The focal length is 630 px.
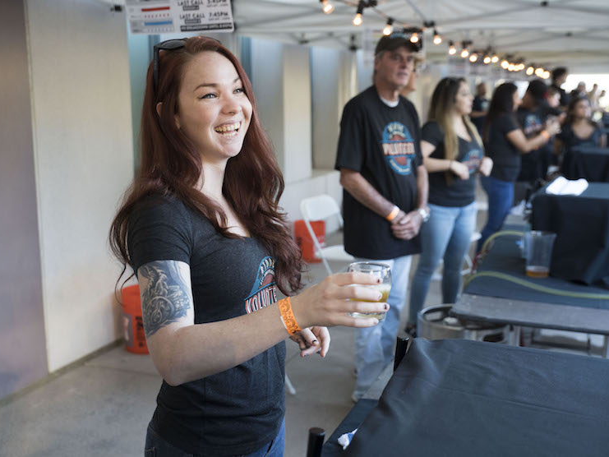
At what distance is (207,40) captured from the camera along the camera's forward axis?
4.23 ft

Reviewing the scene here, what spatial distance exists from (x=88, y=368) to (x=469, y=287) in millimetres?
2431

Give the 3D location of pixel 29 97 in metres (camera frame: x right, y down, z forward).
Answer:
(-1.48, -0.70, 3.39)

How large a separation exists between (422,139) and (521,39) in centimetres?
618

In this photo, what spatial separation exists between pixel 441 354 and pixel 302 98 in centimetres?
648

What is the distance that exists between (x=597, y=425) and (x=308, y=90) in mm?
6979

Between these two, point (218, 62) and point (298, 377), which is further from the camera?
point (298, 377)

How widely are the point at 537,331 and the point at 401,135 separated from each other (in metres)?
2.00

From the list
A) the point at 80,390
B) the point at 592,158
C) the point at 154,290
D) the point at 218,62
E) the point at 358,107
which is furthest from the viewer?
the point at 592,158

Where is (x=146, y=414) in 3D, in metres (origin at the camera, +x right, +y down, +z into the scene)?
(-0.83, 0.98, 3.32)

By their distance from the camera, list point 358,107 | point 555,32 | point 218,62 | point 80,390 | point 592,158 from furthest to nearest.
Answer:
point 555,32, point 592,158, point 80,390, point 358,107, point 218,62

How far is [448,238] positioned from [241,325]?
10.1 feet

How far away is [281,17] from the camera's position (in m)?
5.22

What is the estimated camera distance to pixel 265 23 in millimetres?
5294

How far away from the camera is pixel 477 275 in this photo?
289 centimetres

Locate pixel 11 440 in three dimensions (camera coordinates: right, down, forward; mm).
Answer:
(-1406, 1021, 3036)

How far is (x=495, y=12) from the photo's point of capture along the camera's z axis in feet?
17.3

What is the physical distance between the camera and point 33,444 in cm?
302

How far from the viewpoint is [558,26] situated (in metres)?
5.35

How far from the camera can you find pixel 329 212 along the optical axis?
5.15 m

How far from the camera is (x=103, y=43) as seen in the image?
390 cm

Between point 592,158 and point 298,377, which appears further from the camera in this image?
point 592,158
